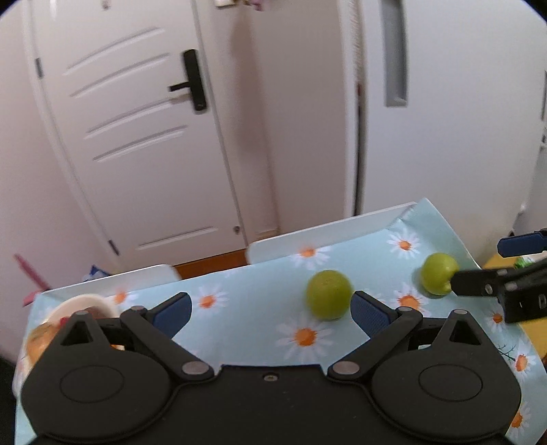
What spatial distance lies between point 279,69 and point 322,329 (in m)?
0.618

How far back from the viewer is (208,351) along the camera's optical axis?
264 millimetres

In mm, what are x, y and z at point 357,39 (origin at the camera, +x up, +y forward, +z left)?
(273, 260, -120)

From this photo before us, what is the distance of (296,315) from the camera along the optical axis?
290 mm

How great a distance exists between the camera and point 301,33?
0.358 m

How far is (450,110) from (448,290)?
1.112 ft

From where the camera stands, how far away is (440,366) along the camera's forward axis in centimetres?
5.3

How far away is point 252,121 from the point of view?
3.472 feet

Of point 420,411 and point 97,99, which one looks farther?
point 97,99

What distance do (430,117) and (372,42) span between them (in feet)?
0.583

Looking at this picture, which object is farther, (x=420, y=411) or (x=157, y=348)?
(x=157, y=348)

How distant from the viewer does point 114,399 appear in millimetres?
42

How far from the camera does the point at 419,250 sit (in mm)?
327

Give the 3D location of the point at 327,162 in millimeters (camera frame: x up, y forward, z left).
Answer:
(139, 461, -106)

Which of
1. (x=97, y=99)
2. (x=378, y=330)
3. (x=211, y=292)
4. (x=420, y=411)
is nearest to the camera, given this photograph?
(x=420, y=411)

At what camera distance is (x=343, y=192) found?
424 mm

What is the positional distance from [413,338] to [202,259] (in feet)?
4.908
